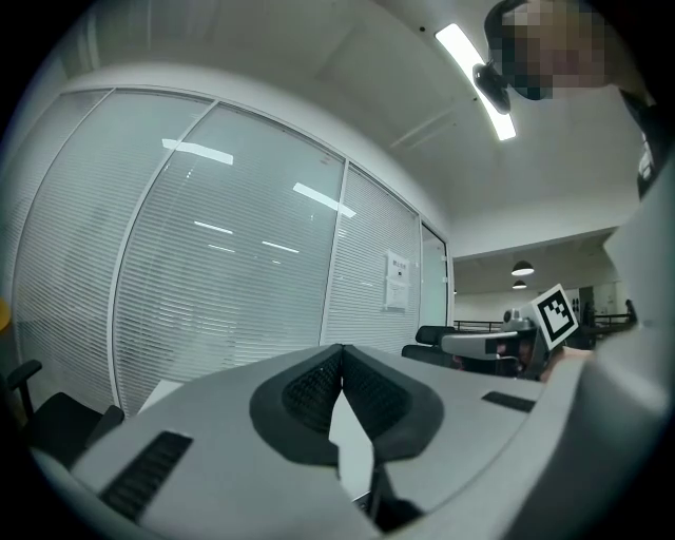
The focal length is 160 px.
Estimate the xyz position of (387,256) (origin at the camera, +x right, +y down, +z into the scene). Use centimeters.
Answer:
(40.3, -9.6, 128.0)

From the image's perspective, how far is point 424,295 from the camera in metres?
1.643

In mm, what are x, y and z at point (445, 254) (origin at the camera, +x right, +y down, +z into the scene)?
(1686, -216, 2235)

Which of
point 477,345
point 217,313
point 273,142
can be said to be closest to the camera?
point 477,345

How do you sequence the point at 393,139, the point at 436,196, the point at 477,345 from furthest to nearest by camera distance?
the point at 436,196
the point at 393,139
the point at 477,345

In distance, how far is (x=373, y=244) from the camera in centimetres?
120.3

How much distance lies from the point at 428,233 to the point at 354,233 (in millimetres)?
1364

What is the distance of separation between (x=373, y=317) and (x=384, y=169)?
1.424 m

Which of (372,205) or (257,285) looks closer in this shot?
(257,285)

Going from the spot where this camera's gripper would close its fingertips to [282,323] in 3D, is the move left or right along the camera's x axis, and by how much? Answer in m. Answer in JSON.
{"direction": "left", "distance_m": 0.294}

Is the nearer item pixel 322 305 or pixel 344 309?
pixel 322 305

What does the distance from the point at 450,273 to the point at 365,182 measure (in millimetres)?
1961

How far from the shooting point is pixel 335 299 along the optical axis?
3.111ft

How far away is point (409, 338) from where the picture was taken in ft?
4.427

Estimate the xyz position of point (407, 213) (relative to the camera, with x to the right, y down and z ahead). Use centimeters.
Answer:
(74.3, -59.4, 159.1)

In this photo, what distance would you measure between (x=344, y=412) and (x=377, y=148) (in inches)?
83.41

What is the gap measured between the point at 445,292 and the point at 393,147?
2075 millimetres

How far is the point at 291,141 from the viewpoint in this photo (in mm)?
895

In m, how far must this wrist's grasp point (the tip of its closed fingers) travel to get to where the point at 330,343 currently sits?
0.870

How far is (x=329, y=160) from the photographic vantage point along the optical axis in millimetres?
1063

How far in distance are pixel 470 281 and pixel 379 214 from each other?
6.187 meters

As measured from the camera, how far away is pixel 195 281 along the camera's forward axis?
1.818 feet

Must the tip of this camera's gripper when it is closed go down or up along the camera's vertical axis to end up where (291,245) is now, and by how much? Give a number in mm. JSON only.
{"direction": "up", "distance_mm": 179}

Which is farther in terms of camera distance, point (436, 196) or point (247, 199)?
point (436, 196)

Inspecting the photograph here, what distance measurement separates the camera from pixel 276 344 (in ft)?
2.371

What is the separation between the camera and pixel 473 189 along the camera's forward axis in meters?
2.060

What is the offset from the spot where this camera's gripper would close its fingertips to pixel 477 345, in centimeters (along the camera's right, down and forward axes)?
(15.5, 3.8, 3.1)
